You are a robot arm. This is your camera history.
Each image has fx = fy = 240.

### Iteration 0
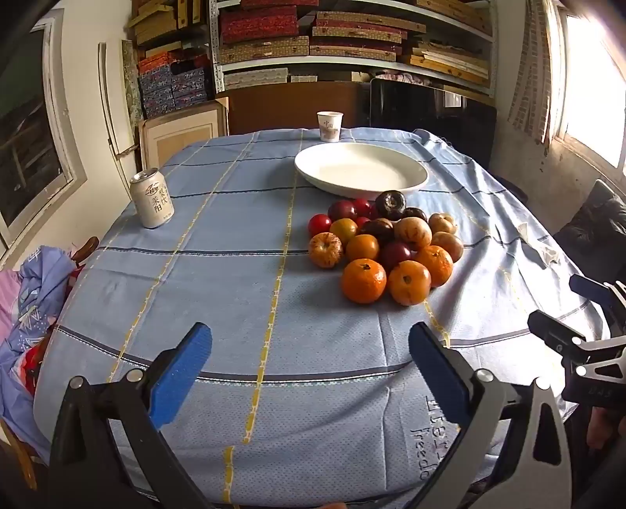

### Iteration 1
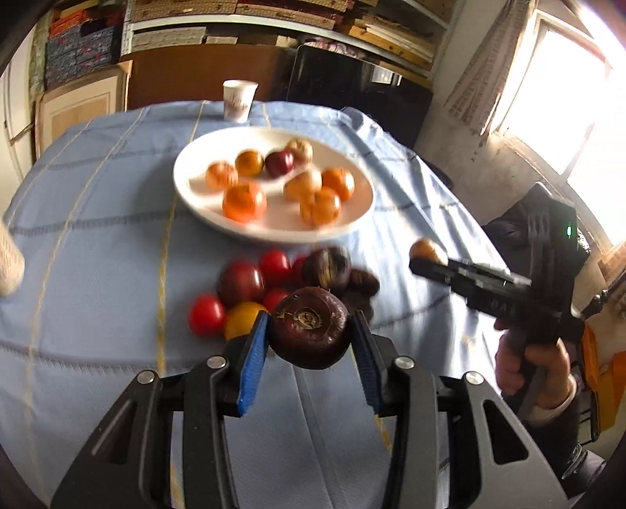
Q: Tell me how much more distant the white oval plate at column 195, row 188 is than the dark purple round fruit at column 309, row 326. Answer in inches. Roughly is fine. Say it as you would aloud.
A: Six inches
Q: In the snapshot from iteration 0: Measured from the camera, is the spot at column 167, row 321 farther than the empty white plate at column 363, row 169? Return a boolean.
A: False
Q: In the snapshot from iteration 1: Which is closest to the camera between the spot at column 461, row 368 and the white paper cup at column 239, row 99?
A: The spot at column 461, row 368
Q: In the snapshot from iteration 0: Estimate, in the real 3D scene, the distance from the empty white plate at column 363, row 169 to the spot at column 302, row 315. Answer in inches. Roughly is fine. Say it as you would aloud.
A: Fourteen inches
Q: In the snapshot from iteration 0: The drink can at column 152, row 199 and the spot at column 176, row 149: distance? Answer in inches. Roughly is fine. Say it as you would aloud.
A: Forty-nine inches
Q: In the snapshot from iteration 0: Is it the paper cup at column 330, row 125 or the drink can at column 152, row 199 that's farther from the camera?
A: The paper cup
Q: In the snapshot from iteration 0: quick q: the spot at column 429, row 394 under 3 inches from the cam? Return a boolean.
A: False
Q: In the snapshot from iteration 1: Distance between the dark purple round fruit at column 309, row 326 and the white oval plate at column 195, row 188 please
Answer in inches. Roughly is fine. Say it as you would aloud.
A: Nine inches
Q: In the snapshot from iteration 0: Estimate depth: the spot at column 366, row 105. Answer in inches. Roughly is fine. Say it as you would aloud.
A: Forty-eight inches
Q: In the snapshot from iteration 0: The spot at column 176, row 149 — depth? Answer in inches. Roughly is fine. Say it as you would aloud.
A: Forty-nine inches
